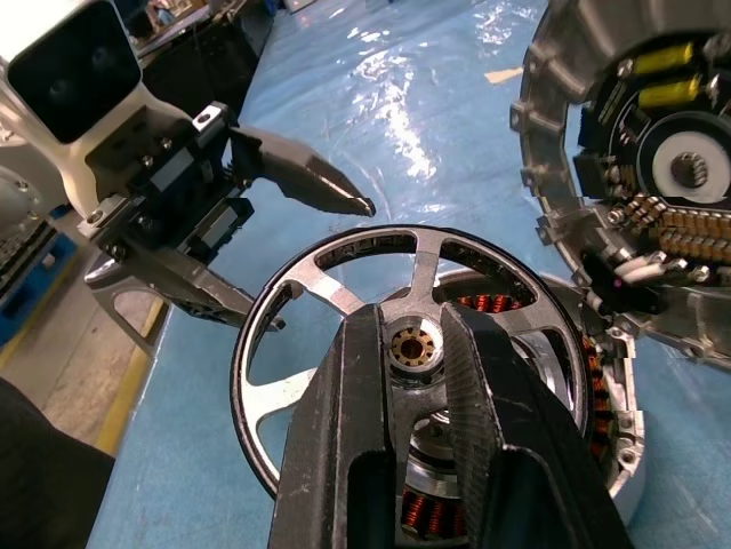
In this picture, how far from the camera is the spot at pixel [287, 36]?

About 80.1 centimeters

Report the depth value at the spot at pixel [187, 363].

About 26.2 centimeters

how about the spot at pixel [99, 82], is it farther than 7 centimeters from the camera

Yes

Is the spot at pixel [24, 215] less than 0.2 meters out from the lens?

No

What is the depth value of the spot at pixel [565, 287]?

About 13.4 centimeters

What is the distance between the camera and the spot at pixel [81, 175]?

About 17.0 centimeters

